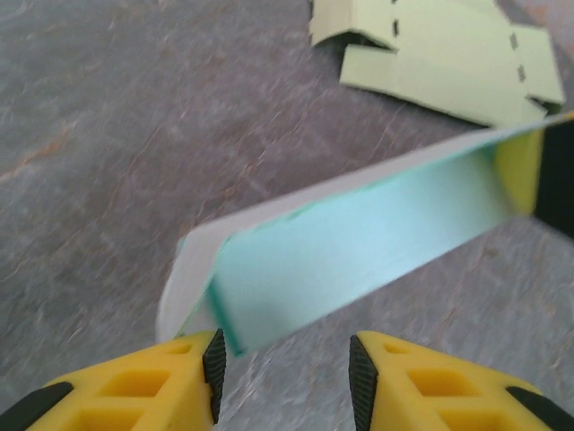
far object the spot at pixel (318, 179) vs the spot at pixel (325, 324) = spot at pixel (318, 179)
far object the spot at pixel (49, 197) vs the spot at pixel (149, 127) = spot at pixel (149, 127)
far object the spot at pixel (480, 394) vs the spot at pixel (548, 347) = spot at pixel (548, 347)
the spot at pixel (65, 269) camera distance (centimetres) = 18.7
